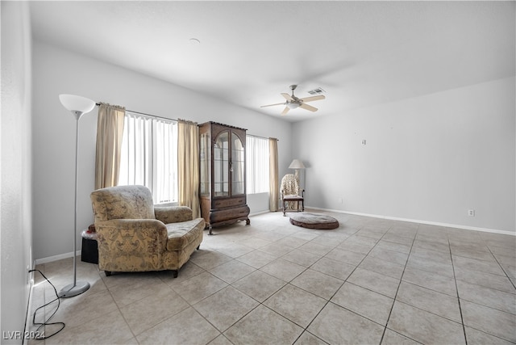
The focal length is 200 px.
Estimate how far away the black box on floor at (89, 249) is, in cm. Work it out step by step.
Edge pixels: (89, 238), (89, 263)
Real size ≈ 30.4 cm
Size in the image = 263 - 238 = 25 px
Depth = focal length * real size / size in the image = 200 * 30.4 / 25 = 243.2 cm
